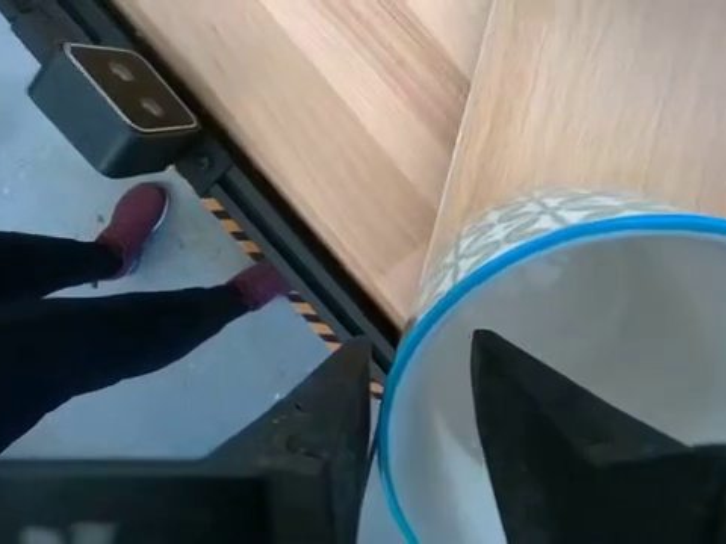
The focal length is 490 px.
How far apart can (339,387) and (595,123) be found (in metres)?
0.138

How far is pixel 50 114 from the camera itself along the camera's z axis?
187 mm

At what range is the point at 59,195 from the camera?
45.42 inches

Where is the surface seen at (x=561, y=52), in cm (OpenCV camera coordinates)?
(6.5, -7.2, 15.8)

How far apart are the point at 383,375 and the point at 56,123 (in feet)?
0.583

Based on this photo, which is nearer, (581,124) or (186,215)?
(581,124)

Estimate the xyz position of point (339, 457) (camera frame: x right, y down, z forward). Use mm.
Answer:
(-3, 23, 61)

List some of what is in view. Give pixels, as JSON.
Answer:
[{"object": "blue-rimmed mug", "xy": [601, 363]}]

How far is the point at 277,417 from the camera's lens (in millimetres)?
67

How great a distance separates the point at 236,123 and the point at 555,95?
141 millimetres

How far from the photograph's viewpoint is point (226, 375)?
1.225 m

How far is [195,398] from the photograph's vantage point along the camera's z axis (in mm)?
1265

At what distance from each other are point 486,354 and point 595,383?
119 millimetres

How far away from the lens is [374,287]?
240 mm

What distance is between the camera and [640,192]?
0.168 metres

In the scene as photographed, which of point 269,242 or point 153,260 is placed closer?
point 269,242

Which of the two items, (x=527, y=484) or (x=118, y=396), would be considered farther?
(x=118, y=396)

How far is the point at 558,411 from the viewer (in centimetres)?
6.4
